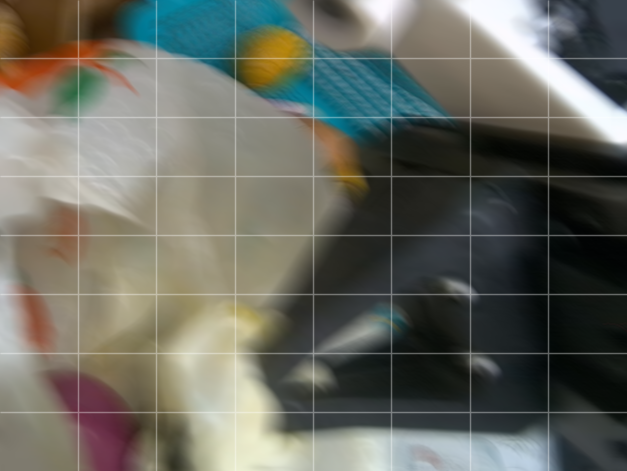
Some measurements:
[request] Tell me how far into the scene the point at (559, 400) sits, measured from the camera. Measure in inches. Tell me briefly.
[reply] I'd estimate 5.4 inches.
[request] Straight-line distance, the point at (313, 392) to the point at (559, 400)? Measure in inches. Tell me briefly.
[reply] ~2.4 inches
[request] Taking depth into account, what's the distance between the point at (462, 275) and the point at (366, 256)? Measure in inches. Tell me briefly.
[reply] Just about 0.9 inches.
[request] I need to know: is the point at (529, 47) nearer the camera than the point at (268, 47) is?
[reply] Yep
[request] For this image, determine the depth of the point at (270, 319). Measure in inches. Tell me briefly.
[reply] Its depth is about 5.1 inches.
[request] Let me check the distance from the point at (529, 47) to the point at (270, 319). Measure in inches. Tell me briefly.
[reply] About 3.4 inches apart.
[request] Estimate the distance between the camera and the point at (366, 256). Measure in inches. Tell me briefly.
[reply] 5.0 inches from the camera.
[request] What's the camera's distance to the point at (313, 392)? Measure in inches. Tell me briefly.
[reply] Somewhere near 5.3 inches.
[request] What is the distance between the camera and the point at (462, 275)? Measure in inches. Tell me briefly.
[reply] Roughly 4.8 inches from the viewpoint.
